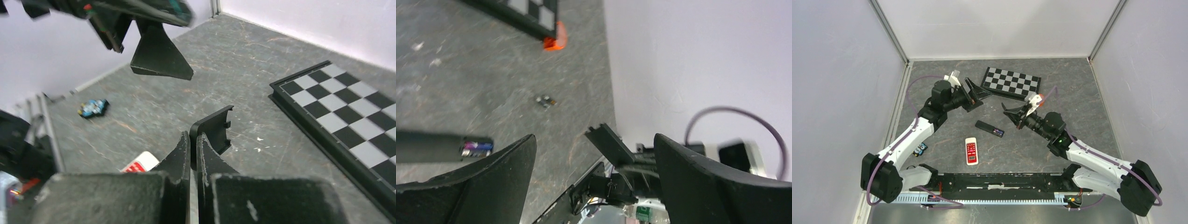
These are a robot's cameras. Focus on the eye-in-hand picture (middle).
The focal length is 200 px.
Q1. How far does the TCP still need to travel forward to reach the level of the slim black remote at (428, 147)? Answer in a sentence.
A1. Only counting the approach direction, the slim black remote at (428, 147) is forward of the fingertip plane by 5.0 cm.

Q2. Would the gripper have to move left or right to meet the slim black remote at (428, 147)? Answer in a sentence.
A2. To grasp the slim black remote at (428, 147), the jaws have to slide left.

